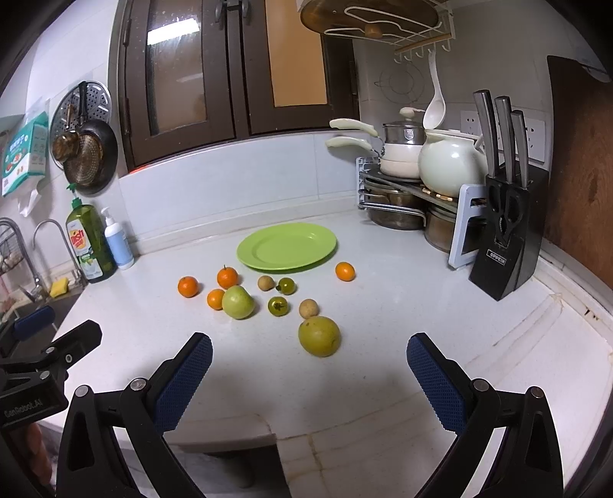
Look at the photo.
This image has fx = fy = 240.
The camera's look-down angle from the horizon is 27 degrees.
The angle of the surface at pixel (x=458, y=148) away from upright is 17 degrees.
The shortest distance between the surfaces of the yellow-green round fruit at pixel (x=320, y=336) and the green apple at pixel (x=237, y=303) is 9 cm.
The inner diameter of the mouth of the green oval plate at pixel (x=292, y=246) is 19 cm.
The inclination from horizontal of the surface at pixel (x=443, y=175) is 82 degrees.
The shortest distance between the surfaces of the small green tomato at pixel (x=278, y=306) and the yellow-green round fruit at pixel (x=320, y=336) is 7 cm.
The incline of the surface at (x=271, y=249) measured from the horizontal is 2 degrees.
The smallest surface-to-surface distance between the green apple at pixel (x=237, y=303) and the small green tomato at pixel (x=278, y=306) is 2 cm.
